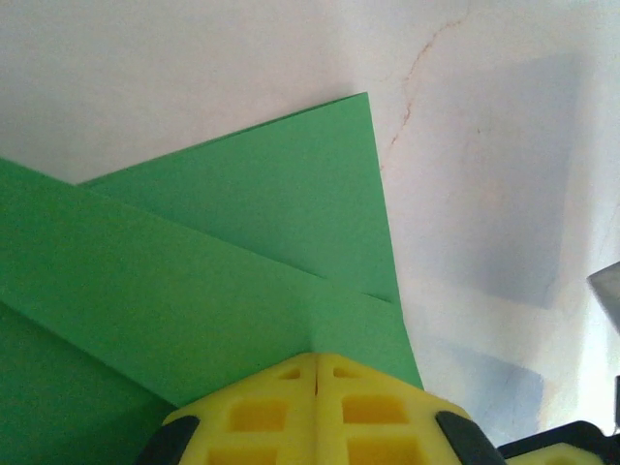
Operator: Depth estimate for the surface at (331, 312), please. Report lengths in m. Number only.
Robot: 0.10
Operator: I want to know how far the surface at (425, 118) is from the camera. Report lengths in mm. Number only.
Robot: 114
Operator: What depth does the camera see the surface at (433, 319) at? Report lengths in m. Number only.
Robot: 0.13
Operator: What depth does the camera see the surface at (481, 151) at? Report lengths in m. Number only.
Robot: 0.14
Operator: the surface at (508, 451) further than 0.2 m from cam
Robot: No
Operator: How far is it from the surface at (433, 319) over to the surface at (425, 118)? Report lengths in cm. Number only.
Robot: 7
